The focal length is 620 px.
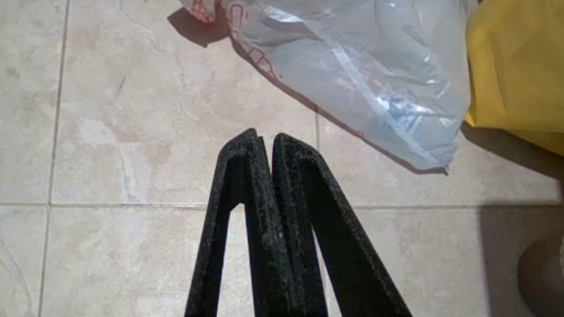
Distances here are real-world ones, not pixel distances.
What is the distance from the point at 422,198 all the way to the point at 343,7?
231 mm

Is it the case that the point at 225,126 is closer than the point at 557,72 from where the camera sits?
No

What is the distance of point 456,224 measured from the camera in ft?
2.331

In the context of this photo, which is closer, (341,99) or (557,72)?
(557,72)

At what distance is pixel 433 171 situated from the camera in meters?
0.726

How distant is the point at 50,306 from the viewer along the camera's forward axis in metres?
0.635

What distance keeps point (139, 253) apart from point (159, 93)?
0.191 m

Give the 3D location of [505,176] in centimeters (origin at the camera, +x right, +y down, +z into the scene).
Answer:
(25.2, 2.0, 73.5)

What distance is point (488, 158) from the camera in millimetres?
740

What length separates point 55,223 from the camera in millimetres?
664

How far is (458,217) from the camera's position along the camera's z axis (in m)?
0.713

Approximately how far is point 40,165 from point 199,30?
0.250 metres

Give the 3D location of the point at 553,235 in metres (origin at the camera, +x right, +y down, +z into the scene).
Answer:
(0.287, 0.082, 0.690)

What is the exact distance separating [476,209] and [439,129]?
0.357 ft

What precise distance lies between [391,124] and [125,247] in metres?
0.317

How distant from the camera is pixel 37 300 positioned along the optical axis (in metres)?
0.635

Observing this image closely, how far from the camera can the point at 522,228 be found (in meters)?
0.717

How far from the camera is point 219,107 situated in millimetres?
728

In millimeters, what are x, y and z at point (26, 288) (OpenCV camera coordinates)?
(-273, 138, 638)

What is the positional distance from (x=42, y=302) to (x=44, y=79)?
0.858 feet
